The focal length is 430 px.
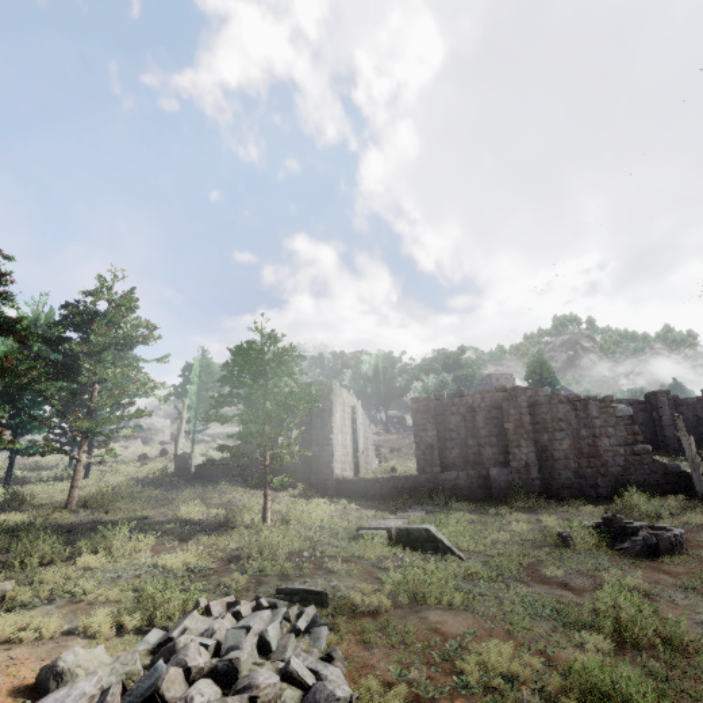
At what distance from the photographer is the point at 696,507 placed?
1695 cm

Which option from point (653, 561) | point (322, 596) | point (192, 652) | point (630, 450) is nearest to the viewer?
point (192, 652)

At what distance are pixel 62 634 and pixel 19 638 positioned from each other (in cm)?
66

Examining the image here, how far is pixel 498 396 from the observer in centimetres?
2382

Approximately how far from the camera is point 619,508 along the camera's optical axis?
18.5m

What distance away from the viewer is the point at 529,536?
632 inches

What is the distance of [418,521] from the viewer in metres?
17.2

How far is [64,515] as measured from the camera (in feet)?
59.5

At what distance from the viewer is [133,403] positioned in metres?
22.6

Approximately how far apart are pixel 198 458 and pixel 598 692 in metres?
26.2

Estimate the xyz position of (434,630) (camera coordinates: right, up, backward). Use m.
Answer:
(1.60, -5.35, -8.28)

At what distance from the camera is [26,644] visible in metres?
7.45

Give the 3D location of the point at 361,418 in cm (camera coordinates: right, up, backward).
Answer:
(85, -531, -3364)

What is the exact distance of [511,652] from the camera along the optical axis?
7188 mm

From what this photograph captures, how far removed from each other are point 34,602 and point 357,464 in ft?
73.2

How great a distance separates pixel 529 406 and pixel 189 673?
827 inches

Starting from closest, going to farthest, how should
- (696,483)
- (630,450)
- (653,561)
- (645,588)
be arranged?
1. (645,588)
2. (653,561)
3. (696,483)
4. (630,450)

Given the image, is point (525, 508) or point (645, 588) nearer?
point (645, 588)

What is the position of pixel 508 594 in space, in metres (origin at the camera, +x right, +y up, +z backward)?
(3.86, -5.95, -10.52)

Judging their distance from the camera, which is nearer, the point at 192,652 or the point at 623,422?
the point at 192,652

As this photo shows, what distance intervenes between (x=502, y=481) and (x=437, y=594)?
46.9 feet

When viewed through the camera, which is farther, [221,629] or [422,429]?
[422,429]

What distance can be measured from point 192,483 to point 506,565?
61.4 feet
